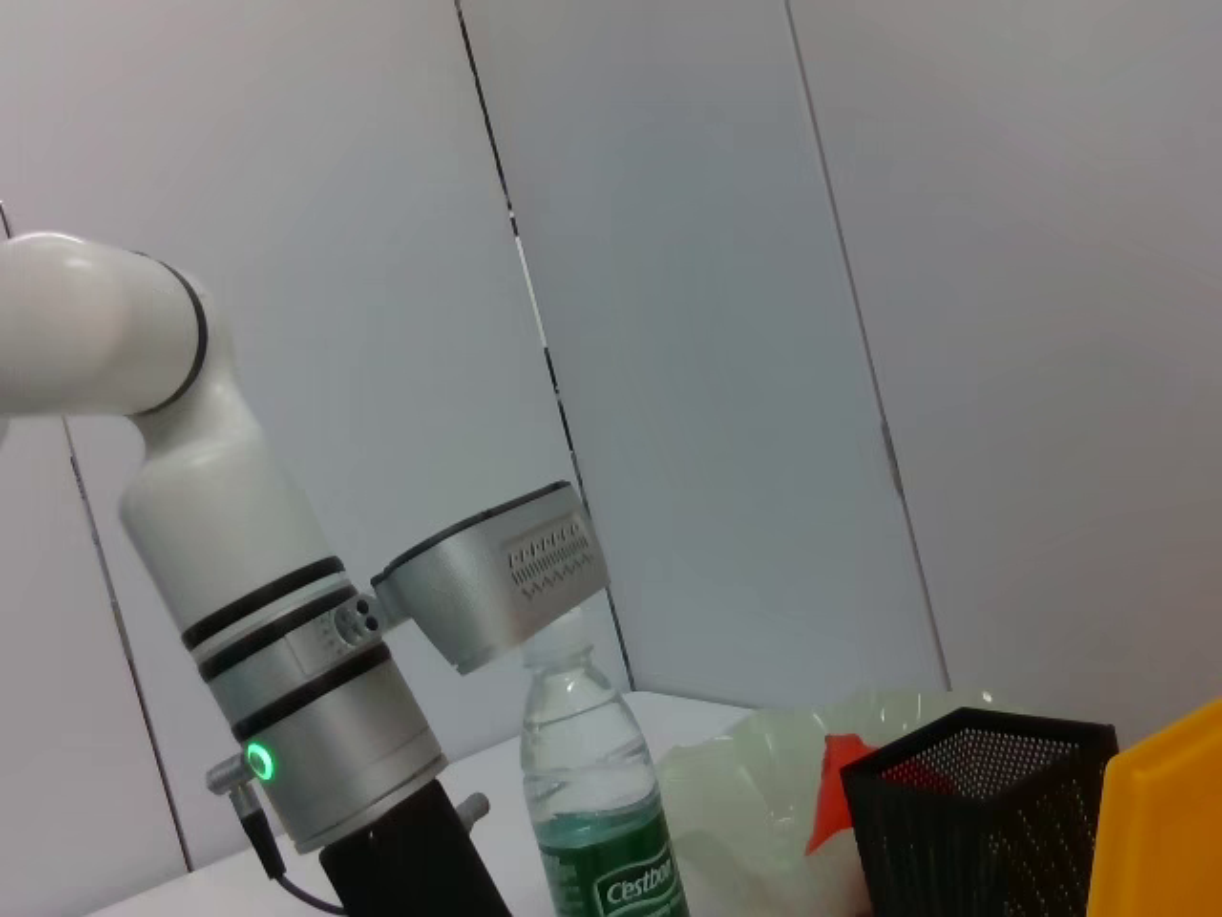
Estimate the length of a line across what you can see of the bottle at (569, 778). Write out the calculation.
Real span ≈ 5.8 cm
Opposite edges: (525, 790), (651, 757)
Apparent span = √((651 − 525)² + (790 − 757)²) = 130 px
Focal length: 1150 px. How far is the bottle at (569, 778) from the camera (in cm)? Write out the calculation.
Distance = focal length × real span / apparent span = 1150 × 5.8 / 130 = 51.3 cm
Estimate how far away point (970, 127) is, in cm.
62.1
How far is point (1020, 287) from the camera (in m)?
0.62
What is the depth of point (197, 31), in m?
0.93
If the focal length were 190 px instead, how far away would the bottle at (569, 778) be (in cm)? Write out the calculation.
Distance = focal length × real span / apparent span = 190 × 5.8 / 130 = 8.5 cm
